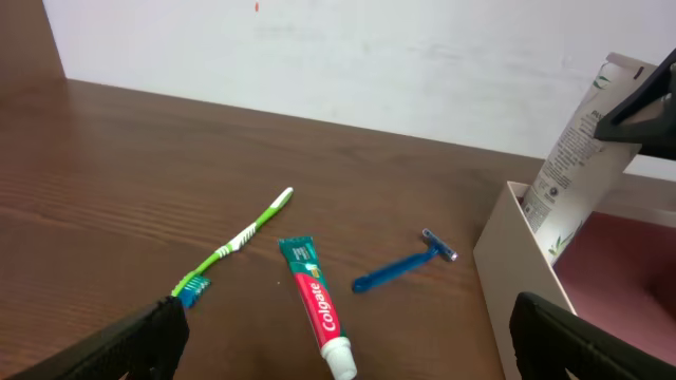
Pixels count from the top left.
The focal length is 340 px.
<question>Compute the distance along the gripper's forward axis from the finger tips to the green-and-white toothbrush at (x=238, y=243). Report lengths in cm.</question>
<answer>~19.7 cm</answer>
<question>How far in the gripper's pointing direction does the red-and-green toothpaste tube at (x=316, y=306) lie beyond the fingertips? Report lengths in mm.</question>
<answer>~127 mm</answer>
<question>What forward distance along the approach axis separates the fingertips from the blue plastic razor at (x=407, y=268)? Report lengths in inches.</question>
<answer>~7.6 in</answer>
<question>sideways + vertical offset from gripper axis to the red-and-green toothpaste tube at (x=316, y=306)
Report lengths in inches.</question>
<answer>0.7 in left, 4.9 in down</answer>
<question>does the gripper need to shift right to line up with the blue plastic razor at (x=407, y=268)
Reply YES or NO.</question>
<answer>YES</answer>
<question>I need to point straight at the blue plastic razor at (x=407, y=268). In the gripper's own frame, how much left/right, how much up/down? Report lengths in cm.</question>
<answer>6.4 cm right, 14.1 cm down</answer>
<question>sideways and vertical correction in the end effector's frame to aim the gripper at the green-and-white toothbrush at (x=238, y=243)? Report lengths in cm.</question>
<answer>9.6 cm left, 11.4 cm down</answer>
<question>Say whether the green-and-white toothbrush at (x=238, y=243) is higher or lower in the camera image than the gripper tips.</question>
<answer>higher</answer>
